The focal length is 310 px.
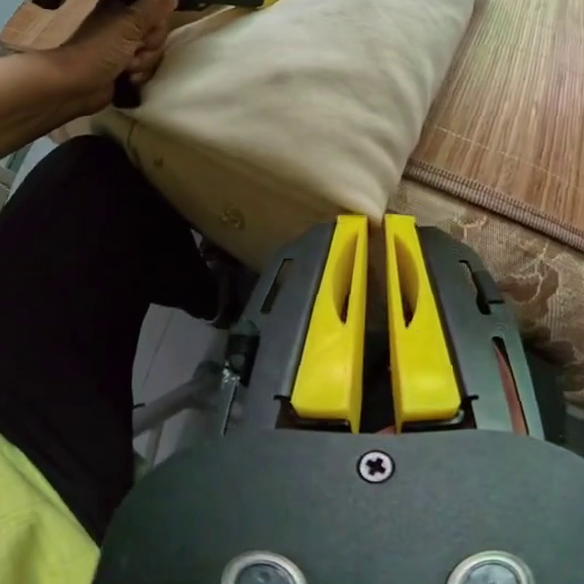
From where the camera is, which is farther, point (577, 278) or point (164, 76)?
point (164, 76)

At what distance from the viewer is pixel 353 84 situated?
0.15 m

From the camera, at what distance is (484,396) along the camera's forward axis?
58 mm

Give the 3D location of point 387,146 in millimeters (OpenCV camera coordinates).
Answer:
(50, -79, 151)

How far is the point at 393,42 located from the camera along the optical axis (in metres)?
0.14

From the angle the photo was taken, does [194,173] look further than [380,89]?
Yes

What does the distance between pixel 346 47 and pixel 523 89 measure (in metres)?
0.16

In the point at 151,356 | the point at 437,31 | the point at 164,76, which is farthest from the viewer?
the point at 151,356

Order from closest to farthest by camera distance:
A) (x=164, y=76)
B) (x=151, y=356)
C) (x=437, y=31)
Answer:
1. (x=437, y=31)
2. (x=164, y=76)
3. (x=151, y=356)

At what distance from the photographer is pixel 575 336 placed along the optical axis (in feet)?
0.53

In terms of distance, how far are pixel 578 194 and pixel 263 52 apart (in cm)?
25.0

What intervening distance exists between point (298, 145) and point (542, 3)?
1.189ft

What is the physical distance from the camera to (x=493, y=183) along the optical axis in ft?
0.56

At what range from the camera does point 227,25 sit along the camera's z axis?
19.5cm

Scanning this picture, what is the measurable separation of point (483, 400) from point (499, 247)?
154 mm

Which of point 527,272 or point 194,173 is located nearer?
point 527,272

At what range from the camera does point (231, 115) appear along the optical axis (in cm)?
17.2

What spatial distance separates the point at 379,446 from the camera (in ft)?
0.17

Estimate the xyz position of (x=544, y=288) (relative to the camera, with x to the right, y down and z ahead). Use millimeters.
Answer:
(166, 5, 162)

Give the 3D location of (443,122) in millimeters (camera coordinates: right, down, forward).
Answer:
(107, -124, 185)

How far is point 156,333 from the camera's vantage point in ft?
2.93

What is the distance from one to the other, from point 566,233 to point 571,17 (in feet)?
0.97

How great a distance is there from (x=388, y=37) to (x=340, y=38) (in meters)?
0.03
